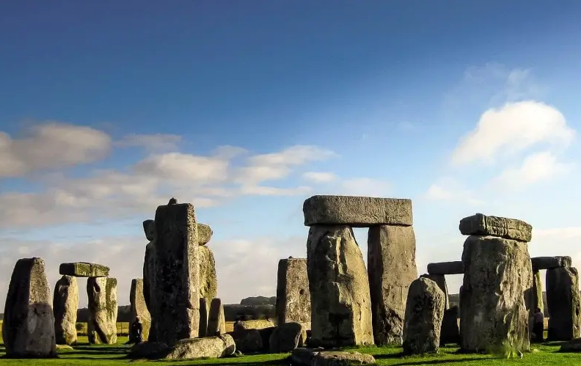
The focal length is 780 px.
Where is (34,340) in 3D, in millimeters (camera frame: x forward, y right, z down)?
(14138, -4537, 2817)

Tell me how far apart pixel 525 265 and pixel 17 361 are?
8924mm

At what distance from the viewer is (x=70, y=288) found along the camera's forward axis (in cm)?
2118

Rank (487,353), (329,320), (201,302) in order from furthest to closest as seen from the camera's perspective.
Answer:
(201,302)
(329,320)
(487,353)

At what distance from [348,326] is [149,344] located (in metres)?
3.93

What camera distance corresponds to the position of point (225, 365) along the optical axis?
40.1 feet

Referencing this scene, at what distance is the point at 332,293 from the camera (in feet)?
50.6

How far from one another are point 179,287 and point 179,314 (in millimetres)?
519

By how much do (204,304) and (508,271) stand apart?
7954 mm

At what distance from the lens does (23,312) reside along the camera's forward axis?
46.6 feet

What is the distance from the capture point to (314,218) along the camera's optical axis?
16.0m

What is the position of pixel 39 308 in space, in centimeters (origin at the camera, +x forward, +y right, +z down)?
(1433, -452, 227)

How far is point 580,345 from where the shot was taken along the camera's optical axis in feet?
46.1

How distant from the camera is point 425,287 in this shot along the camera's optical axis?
1296 centimetres

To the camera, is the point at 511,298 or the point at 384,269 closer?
the point at 511,298

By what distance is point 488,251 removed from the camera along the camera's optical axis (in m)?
13.4

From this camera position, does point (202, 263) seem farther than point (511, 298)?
Yes

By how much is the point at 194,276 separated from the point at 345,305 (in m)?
3.04

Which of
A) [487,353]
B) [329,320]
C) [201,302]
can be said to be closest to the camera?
[487,353]

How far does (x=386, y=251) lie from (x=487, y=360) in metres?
5.07

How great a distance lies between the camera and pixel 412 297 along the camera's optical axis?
42.9ft

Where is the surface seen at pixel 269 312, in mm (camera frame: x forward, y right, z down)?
(35964, -958, 6023)

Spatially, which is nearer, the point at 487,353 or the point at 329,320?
the point at 487,353
